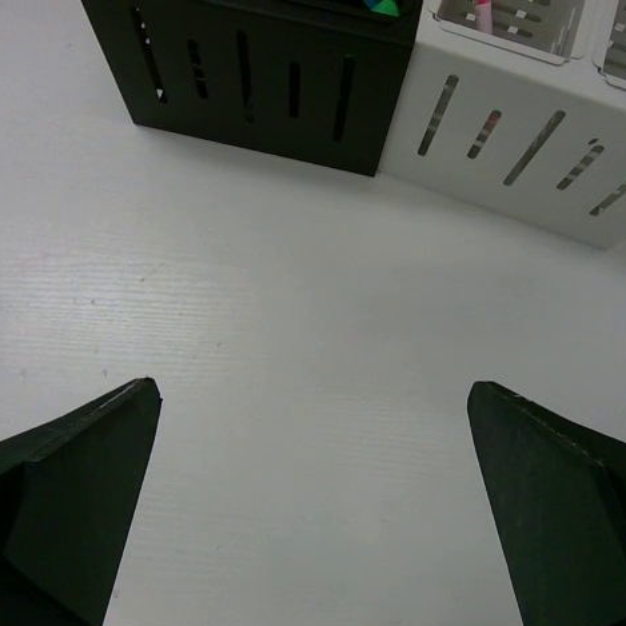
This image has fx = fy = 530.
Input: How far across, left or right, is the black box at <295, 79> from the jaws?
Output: Left 0.011 meters.
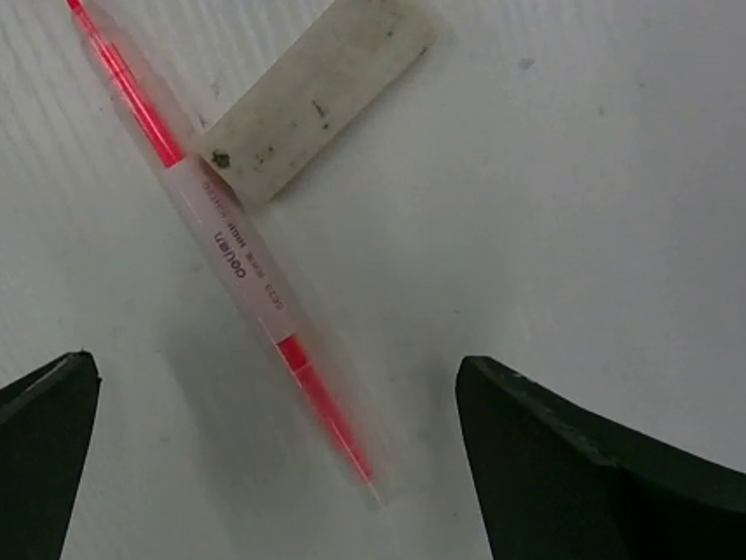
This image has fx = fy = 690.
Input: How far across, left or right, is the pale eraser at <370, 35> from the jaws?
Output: Right 0.020 meters.
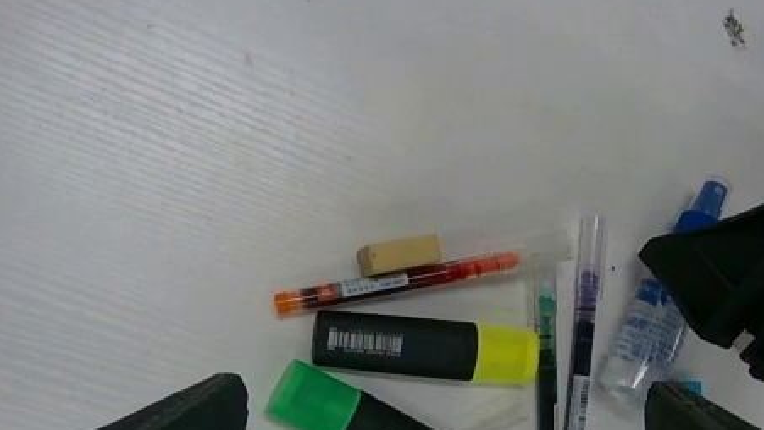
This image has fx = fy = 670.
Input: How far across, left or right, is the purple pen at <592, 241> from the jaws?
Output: Right 0.070 meters.
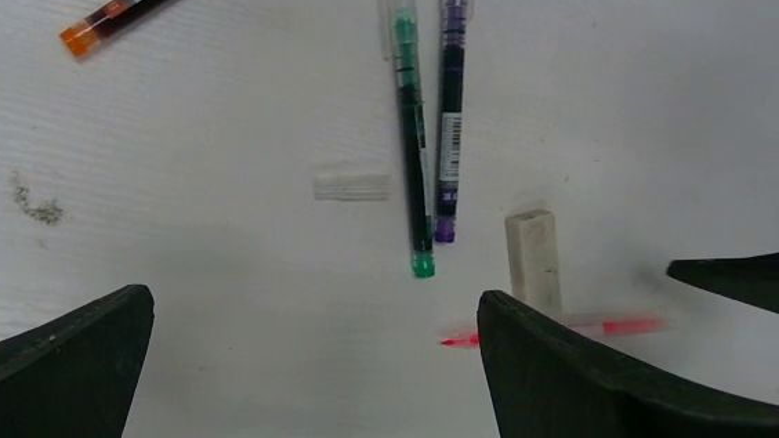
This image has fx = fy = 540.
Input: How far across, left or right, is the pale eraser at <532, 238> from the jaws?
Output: Right 0.100 meters.
